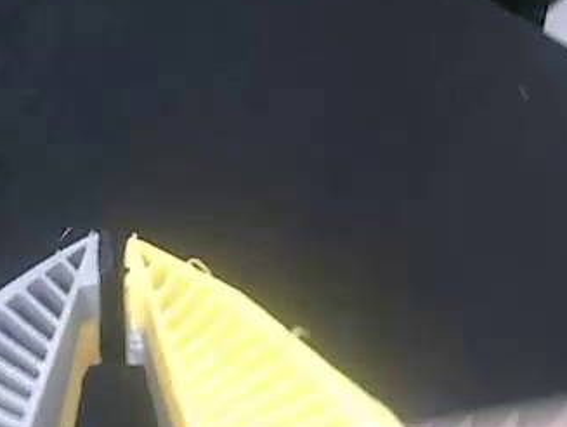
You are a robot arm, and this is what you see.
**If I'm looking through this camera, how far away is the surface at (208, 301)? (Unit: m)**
around 0.118 metres

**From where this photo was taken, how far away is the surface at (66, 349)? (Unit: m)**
around 0.108 metres

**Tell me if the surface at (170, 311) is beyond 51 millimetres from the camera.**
yes

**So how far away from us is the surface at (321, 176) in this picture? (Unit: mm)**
around 279 millimetres

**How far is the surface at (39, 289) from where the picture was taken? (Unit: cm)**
around 11.7 centimetres

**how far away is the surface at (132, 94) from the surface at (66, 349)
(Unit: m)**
around 0.160 metres

